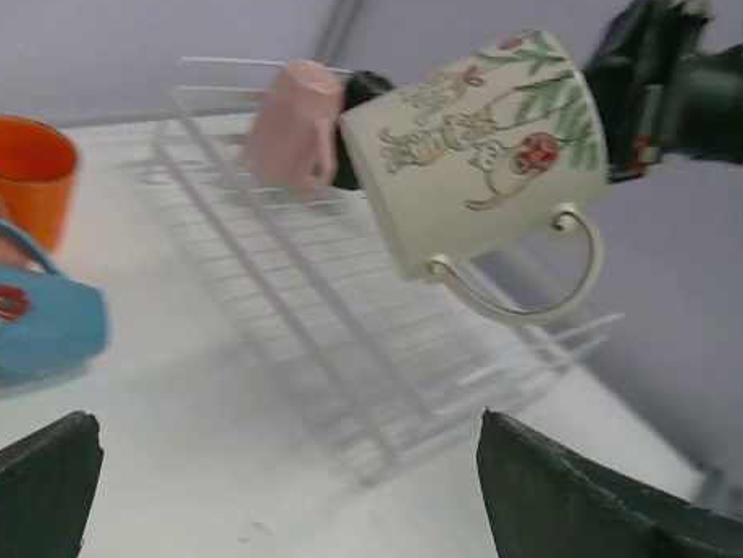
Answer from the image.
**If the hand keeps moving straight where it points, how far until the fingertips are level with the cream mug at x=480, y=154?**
192 mm

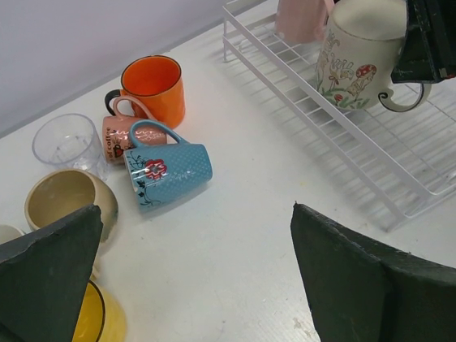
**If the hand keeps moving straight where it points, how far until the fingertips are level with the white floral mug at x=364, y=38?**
282 mm

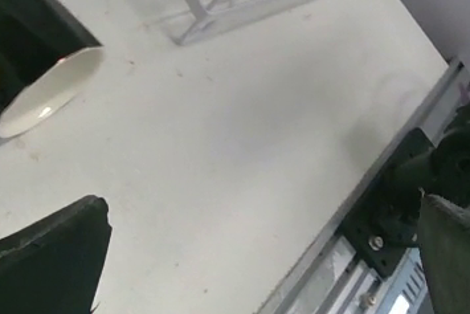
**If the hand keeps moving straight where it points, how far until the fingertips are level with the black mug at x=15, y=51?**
137 mm

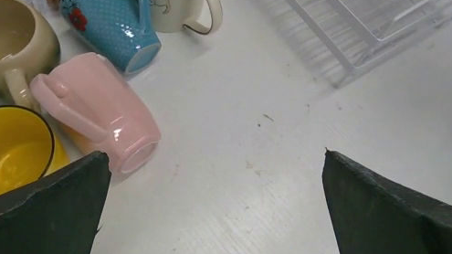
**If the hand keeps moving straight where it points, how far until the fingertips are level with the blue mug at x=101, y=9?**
251 mm

